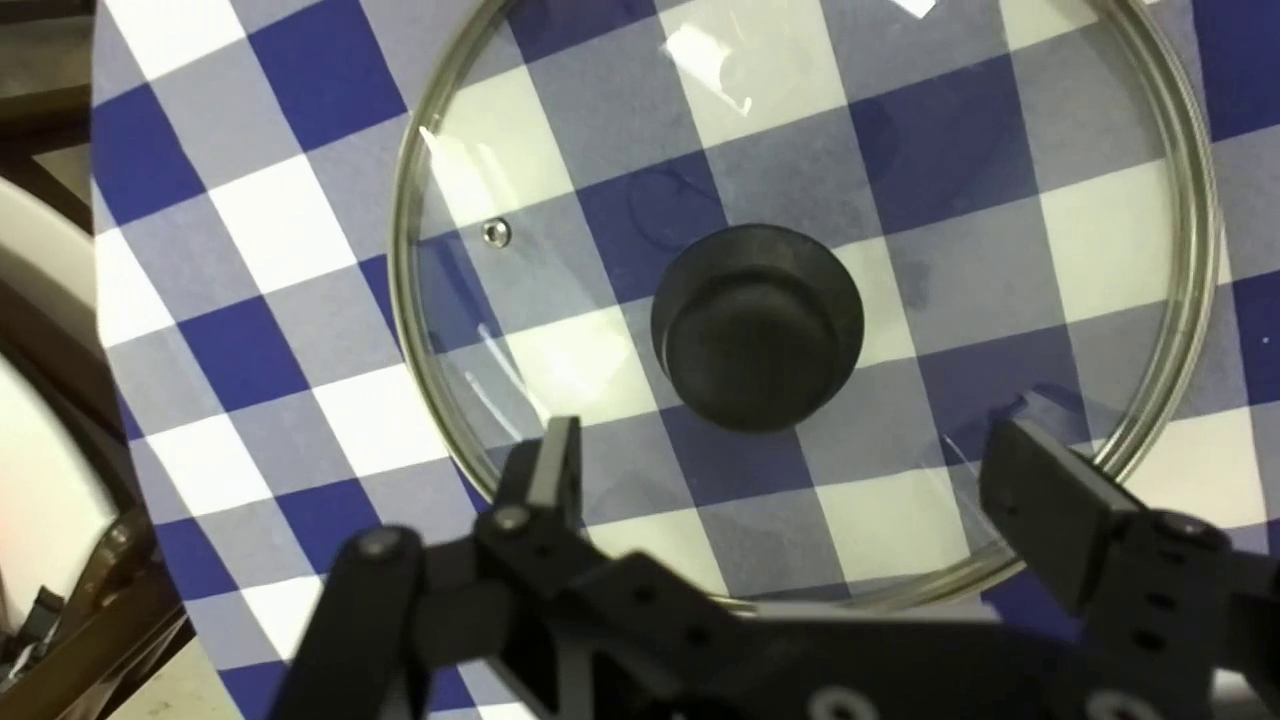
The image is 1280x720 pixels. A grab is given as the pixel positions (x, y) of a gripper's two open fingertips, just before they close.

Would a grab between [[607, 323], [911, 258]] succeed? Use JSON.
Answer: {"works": true}

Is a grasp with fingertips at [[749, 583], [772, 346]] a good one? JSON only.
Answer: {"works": false, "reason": "finger_hits_object"}

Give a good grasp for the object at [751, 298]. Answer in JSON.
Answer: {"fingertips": [[622, 286], [897, 342]]}

